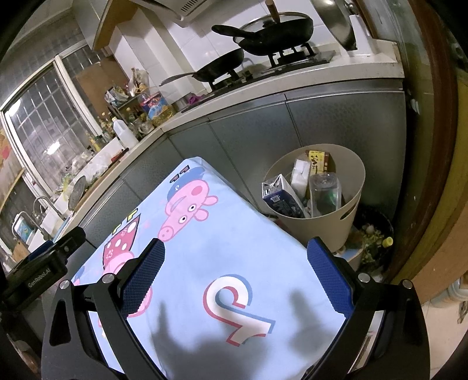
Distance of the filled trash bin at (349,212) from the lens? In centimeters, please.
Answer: The camera is 27.0 centimeters from the filled trash bin at (349,212).
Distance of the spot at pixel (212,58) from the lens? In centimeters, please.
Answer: The camera is 100.0 centimeters from the spot at pixel (212,58).
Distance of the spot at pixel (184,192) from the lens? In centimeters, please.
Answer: The camera is 45.7 centimeters from the spot at pixel (184,192).
